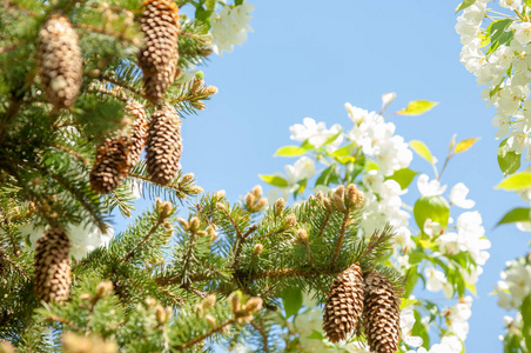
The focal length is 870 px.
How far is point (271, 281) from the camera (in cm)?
96.9
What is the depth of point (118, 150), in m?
0.866
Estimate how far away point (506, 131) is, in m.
1.304
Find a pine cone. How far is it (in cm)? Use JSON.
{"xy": [60, 61], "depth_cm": 74.2}
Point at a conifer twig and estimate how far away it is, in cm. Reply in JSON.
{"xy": [341, 238], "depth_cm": 94.1}
